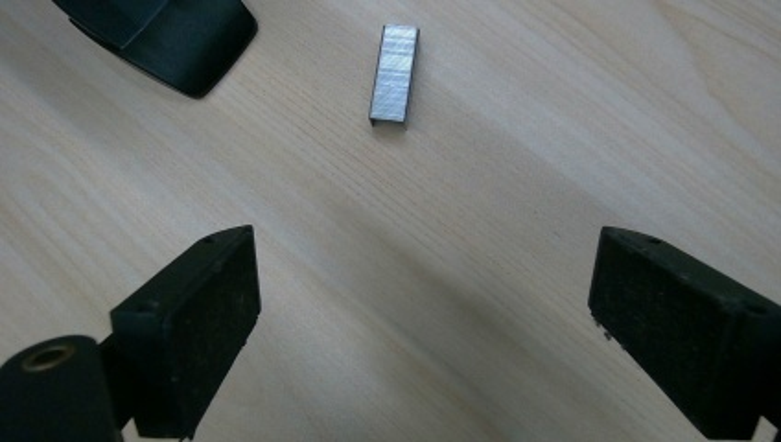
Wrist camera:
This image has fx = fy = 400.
Q: Do you know how wide the little staple strip is? (in m) Answer in JSON.
A: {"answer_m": 0.012}
Q: What is the maximum extent of the little staple strip? (in m) Answer in JSON.
A: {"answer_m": 0.033}
Q: Distance of the little staple strip from the lens? (in m) Answer in JSON.
A: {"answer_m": 0.136}
